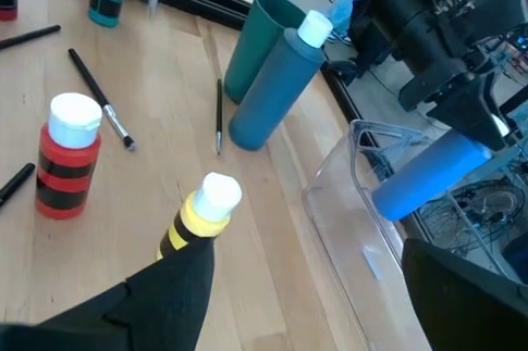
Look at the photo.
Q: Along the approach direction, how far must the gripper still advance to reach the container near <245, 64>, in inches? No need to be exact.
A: Around 14 inches
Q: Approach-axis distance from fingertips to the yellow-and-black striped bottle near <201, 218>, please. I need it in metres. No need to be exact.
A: Around 0.12 metres
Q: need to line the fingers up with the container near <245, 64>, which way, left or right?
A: Left
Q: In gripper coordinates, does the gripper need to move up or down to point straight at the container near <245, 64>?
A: Up
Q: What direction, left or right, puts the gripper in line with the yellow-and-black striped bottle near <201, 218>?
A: Left
